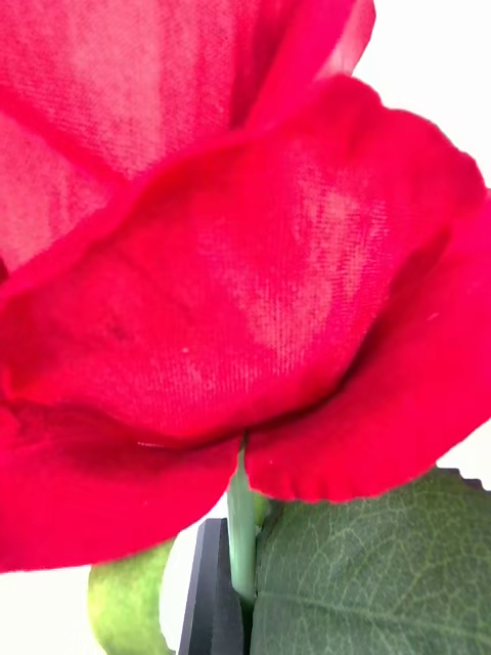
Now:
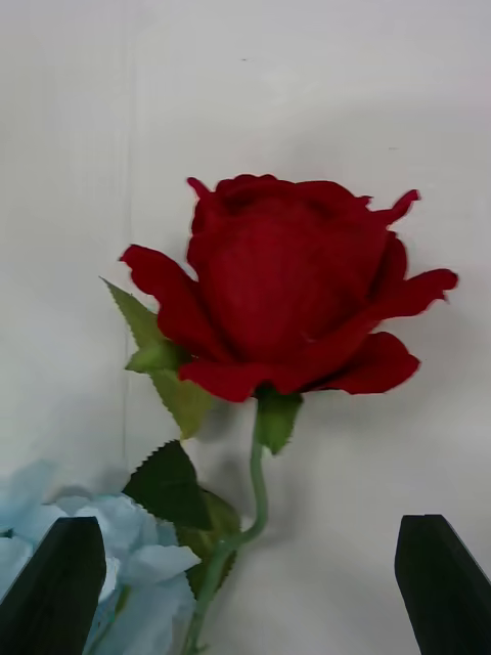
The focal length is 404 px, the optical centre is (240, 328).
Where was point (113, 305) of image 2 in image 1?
out of view
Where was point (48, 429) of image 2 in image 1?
out of view
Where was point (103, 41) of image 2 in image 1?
out of view
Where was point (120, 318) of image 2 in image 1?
out of view
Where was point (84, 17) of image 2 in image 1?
out of view
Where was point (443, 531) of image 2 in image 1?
on the gripper
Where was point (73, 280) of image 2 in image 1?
out of view
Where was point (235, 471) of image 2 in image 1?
out of view
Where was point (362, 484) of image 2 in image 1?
out of view
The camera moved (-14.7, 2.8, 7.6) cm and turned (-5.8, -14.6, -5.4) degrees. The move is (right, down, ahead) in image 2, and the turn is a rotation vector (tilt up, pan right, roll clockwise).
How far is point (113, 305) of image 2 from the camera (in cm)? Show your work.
In image 1: out of view, so can't triangulate
Depth ≈ 19.3 cm
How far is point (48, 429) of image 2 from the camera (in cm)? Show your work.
In image 1: out of view, so can't triangulate
Depth ≈ 21.2 cm
